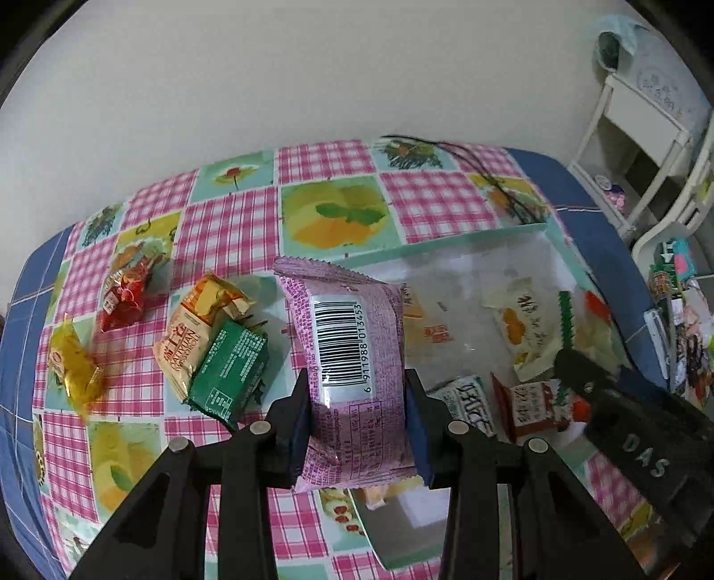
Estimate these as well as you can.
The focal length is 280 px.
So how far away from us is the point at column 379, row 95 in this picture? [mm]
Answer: Depth: 307mm.
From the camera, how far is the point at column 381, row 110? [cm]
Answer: 32.9cm, roughly.
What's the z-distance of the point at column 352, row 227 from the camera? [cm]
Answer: Looks like 27.2cm.
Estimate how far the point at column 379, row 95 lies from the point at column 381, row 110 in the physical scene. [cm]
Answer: It's about 2.7cm.
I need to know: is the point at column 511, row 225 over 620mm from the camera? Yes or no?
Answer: No.
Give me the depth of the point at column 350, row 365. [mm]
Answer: Around 96mm.
